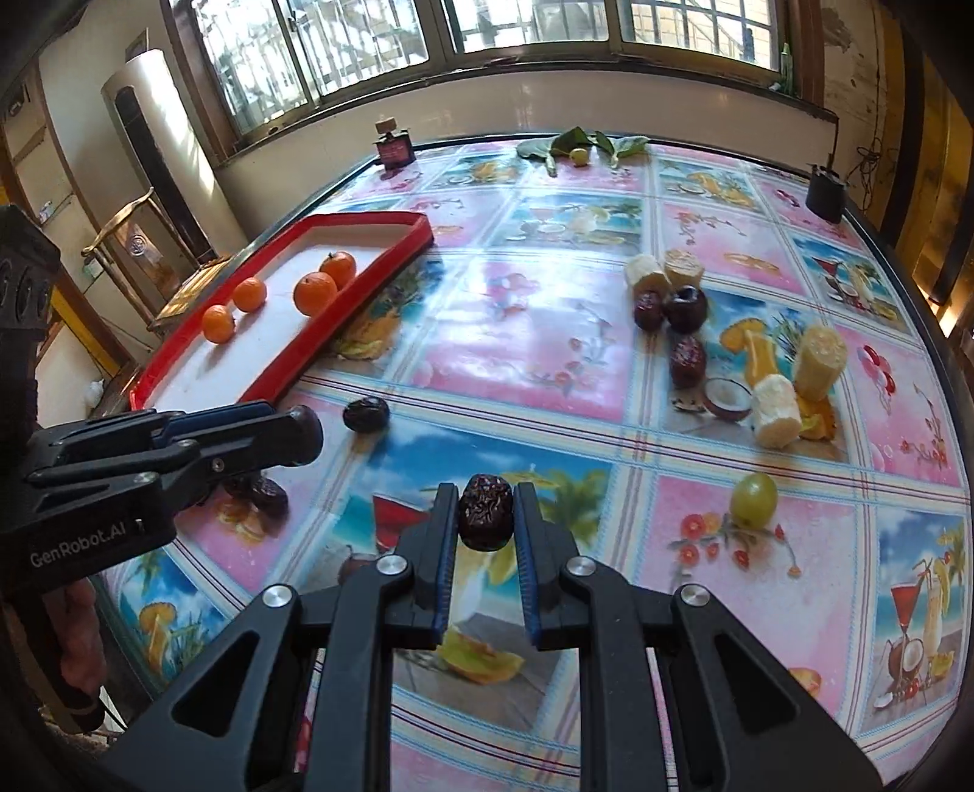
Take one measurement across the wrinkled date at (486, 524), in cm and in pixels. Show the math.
True size: about 2.5 cm
Edge pixels: (486, 474), (486, 552)
Apparent size = 552 - 474 = 78 px
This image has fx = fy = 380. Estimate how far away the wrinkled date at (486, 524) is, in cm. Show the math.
Distance from the camera = focal length * true size / apparent size = 380 * 2.5 / 78 = 12.2 cm
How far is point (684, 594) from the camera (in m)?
0.065
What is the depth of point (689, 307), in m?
0.181
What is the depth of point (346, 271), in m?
0.272
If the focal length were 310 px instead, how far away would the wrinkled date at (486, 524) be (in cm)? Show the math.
Distance from the camera = focal length * true size / apparent size = 310 * 2.5 / 78 = 9.9 cm
